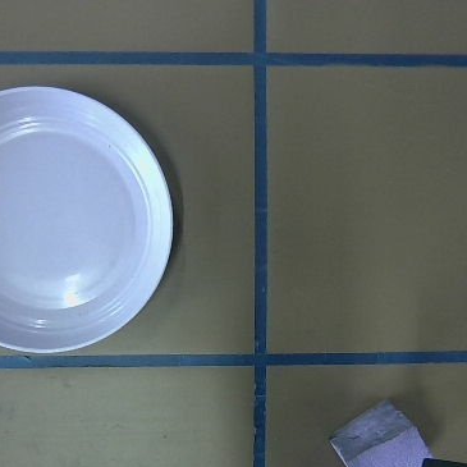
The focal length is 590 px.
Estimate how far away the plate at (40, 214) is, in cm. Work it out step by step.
Physical span ≈ 19.9 cm
Edges: (39, 87), (39, 352)
Span in pixels = 352 - 87 = 265 px
Distance = focal length × physical span / span in pixels = 590 × 19.9 / 265 = 44.3 cm
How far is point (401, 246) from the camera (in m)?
0.481
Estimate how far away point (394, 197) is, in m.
0.477
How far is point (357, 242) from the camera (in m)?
0.480
